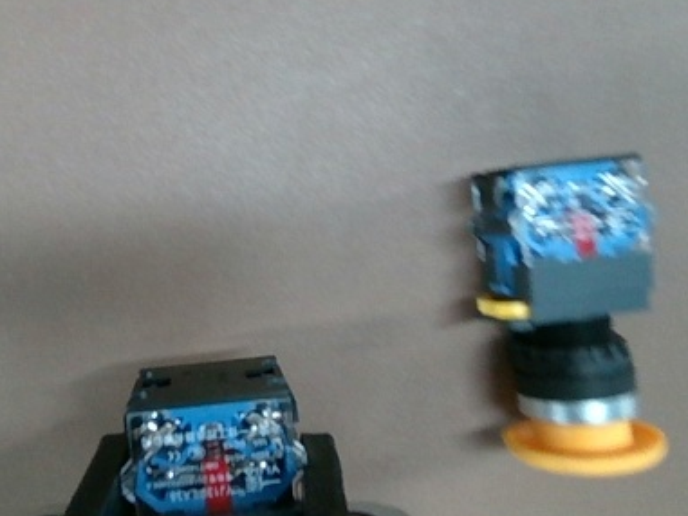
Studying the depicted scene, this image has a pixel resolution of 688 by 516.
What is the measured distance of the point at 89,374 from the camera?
178 mm

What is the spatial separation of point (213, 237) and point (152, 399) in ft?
0.173

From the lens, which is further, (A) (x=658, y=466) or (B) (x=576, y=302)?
(A) (x=658, y=466)

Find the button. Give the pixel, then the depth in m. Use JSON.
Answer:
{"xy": [208, 455], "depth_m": 0.138}

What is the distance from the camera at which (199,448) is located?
138mm

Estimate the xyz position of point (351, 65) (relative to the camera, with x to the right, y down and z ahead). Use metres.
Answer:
(0.002, -0.051, 0.185)

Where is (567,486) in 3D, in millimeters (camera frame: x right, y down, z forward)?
(63, 65, 211)

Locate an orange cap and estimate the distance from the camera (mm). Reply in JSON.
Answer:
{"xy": [587, 450], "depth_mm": 181}

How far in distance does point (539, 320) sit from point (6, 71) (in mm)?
145

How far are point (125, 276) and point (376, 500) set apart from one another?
9.2 centimetres

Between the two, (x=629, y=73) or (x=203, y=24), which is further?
(x=629, y=73)

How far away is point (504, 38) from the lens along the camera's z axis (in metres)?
0.194

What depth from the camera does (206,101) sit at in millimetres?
178

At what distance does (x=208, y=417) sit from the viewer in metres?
0.138

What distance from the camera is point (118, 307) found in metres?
0.178

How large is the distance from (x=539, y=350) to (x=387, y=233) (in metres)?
0.048

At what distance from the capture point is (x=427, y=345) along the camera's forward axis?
0.647 feet

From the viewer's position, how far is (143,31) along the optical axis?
173mm

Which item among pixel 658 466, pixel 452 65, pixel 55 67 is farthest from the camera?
pixel 658 466
